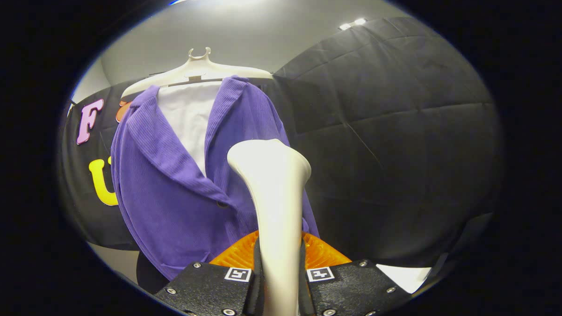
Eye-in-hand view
Of the spot at pixel [269, 120] and the spot at pixel [150, 192], the more remote from the camera is the spot at pixel [269, 120].
The spot at pixel [150, 192] and the spot at pixel [184, 194] sit about 6.1 centimetres from each other.
The distance separating the spot at pixel [370, 114] and the spot at pixel [155, 114] is roughly 63.0 centimetres.
Along the camera's viewing axis, the spot at pixel [370, 114] is 48.6 centimetres out.
The photo places the spot at pixel [155, 114] at a depth of 17.6 centimetres.
The distance of the spot at pixel [334, 269] from the spot at pixel [269, 120] is about 27.7 centimetres.
Seen from the camera, the spot at pixel [372, 161] lies at a depth of 49.7 centimetres.
By my estimate, the spot at pixel [184, 194] is 18.3 centimetres from the camera.
